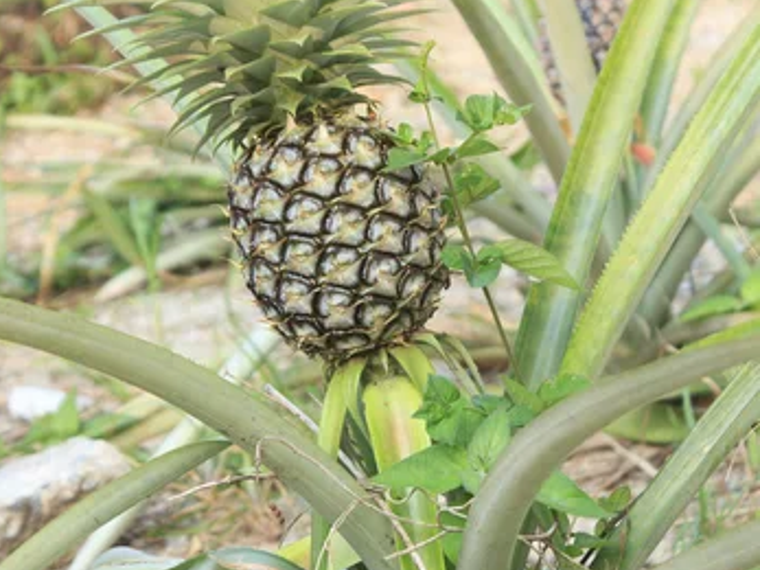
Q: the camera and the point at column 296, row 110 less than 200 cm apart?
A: yes
